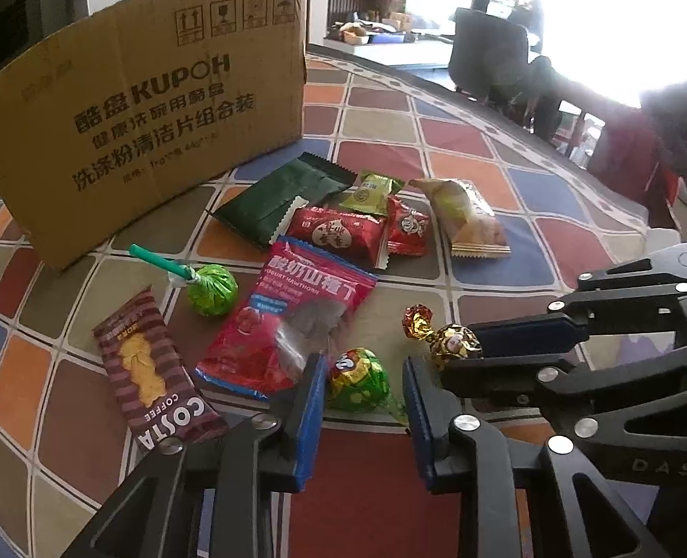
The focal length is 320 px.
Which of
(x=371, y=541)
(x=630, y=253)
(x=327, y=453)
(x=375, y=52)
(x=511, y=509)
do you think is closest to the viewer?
(x=511, y=509)

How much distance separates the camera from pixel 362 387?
0.111 metres

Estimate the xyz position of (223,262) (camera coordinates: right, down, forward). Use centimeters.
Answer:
(-6.9, -1.0, 17.2)

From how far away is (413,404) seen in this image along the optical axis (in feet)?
0.293

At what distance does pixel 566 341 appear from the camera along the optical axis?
4.12 inches

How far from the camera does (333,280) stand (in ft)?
0.485

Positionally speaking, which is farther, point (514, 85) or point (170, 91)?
point (514, 85)

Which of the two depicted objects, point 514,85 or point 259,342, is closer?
point 259,342

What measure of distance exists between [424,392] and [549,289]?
0.414ft

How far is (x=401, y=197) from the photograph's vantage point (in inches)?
8.20

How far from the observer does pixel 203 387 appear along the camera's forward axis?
5.06 inches

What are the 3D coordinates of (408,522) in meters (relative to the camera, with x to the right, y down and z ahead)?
(0.024, 0.094, 0.094)

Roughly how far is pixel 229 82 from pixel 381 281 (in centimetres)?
16.1

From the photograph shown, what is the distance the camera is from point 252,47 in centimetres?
15.8

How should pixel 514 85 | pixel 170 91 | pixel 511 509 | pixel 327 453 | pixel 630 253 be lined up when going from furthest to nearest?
pixel 514 85
pixel 630 253
pixel 170 91
pixel 327 453
pixel 511 509

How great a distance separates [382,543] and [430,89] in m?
0.455

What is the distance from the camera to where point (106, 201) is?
16.0 centimetres

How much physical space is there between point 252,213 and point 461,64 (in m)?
1.435

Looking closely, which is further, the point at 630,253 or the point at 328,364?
the point at 630,253

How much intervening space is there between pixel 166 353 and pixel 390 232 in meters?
0.131

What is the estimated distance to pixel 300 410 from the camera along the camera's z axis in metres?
0.081

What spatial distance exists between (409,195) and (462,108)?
0.218 m

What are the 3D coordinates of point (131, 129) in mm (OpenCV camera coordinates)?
(-130, -90, 143)
